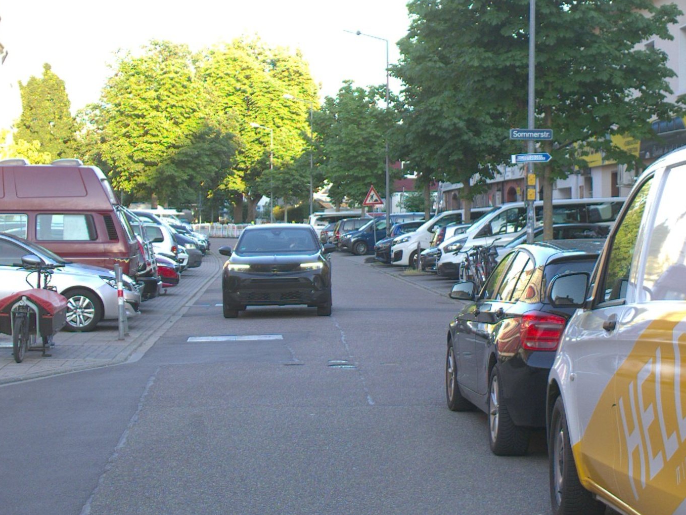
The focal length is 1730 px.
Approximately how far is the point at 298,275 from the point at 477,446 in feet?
51.2

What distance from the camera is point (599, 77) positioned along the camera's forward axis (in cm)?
3512

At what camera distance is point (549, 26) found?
109 feet

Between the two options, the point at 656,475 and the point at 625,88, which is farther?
the point at 625,88

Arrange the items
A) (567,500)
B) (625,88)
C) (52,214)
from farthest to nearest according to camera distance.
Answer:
(625,88) → (52,214) → (567,500)

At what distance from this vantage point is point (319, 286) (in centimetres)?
2794

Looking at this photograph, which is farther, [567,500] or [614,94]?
[614,94]

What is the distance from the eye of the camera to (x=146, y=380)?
1752 centimetres

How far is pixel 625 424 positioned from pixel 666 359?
0.96 meters

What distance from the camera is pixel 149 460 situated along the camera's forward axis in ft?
37.4

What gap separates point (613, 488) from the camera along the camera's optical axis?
7.95 m

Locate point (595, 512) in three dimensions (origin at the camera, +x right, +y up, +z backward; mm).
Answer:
(1237, -1240, -8520)

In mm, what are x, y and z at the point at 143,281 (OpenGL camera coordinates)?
(-2942, -345, -25440)

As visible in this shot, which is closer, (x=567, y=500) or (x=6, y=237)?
(x=567, y=500)

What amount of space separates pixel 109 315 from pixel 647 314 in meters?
18.3

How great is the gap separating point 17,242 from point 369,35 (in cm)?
4032

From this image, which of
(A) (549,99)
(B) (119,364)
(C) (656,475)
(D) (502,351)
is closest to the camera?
(C) (656,475)

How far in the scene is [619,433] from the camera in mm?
7500

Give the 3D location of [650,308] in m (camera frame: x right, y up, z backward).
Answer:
(1.25, -0.21, -7.10)

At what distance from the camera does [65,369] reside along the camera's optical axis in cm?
1879

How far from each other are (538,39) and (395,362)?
701 inches

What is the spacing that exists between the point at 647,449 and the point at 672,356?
655 mm

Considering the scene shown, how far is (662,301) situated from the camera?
23.1 ft
